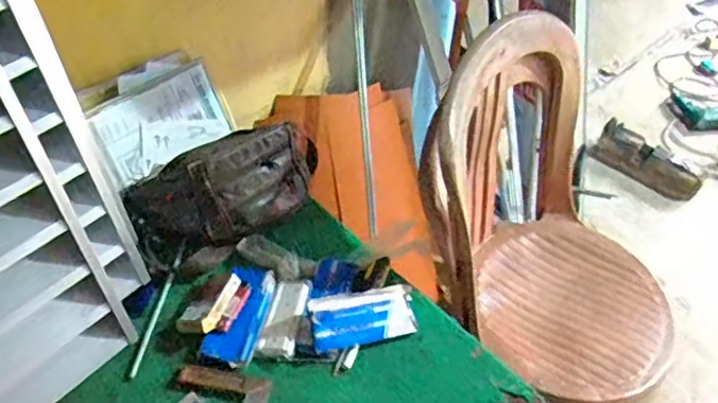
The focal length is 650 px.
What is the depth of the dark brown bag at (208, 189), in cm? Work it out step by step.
Edges: (134, 230), (317, 150)
True size: about 29.1 cm
Size in the image = sqrt((317 - 134)^2 + (230 - 150)^2) = 200 px
Depth = focal length * true size / size in the image = 650 * 29.1 / 200 = 94.6 cm
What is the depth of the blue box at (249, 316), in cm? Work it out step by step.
Edges: (257, 268), (221, 362)
True size: about 13.3 cm
Size in the image = sqrt((257 - 221)^2 + (362 - 268)^2) = 101 px
Depth = focal length * true size / size in the image = 650 * 13.3 / 101 = 85.6 cm
